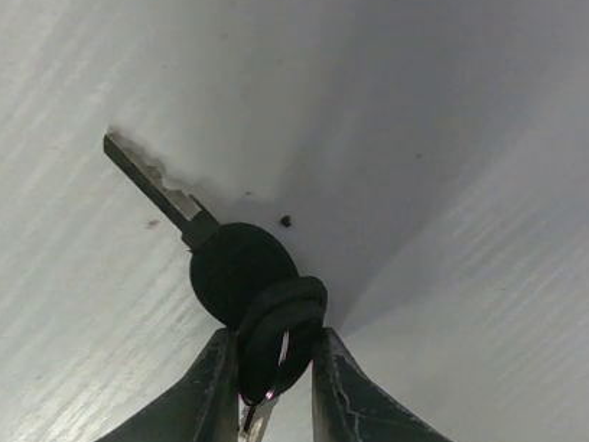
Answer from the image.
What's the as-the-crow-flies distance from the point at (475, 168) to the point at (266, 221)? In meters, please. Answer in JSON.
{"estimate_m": 0.047}
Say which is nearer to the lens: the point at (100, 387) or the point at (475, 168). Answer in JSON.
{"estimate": "point at (475, 168)"}
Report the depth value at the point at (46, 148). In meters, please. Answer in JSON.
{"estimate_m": 0.137}
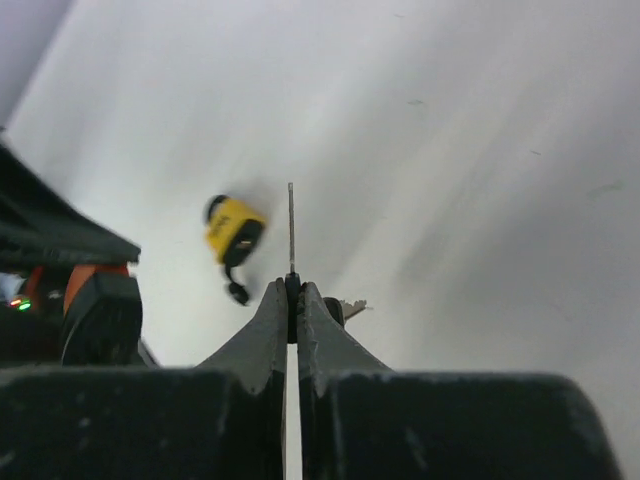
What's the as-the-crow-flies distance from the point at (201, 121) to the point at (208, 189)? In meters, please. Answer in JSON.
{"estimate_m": 0.078}
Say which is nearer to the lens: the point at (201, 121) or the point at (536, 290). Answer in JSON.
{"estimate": "point at (536, 290)"}
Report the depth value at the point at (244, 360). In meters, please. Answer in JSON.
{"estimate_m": 0.081}
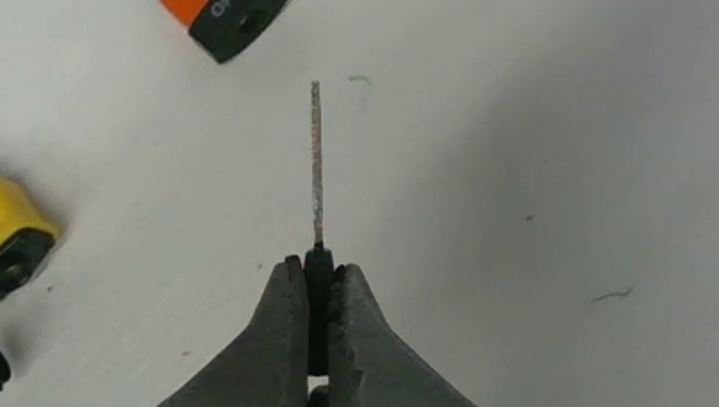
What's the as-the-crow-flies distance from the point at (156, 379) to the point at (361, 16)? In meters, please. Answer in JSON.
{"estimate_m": 0.179}
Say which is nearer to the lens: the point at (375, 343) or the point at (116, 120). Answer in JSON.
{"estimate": "point at (375, 343)"}
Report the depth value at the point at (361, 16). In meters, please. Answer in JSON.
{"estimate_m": 0.342}
